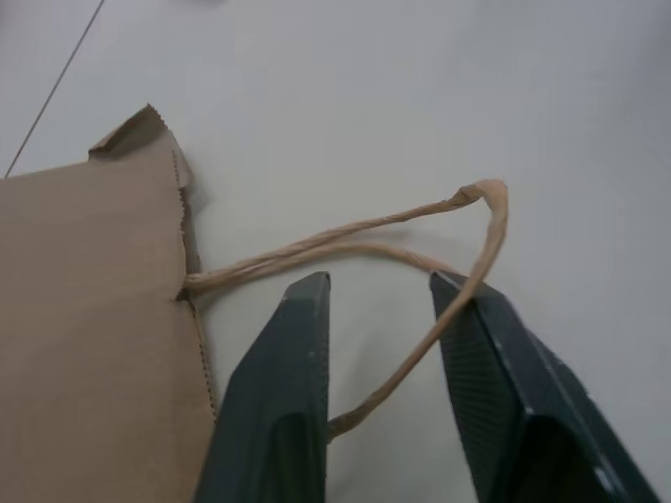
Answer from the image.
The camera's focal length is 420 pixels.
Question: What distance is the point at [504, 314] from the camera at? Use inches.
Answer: Looks like 2.8 inches.

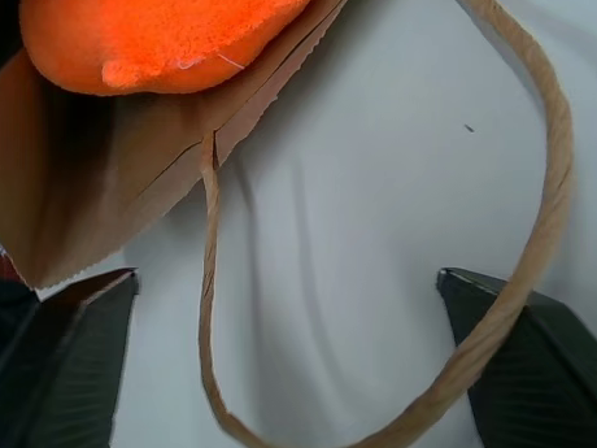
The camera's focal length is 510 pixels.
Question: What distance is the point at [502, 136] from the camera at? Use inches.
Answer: Looks like 4.0 inches.

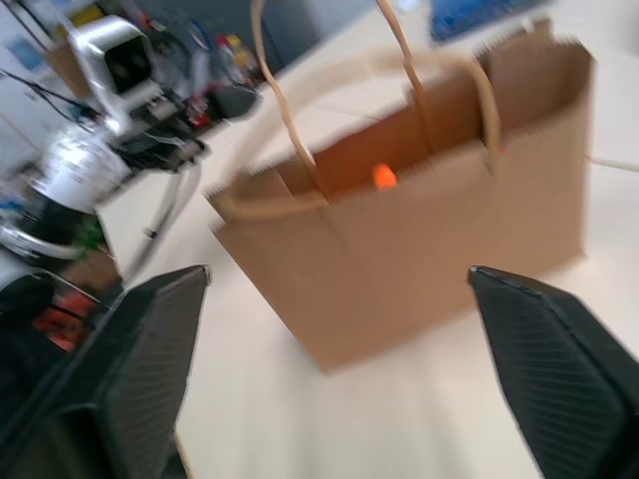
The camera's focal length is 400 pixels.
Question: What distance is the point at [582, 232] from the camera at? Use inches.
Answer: Looks like 9.2 inches.

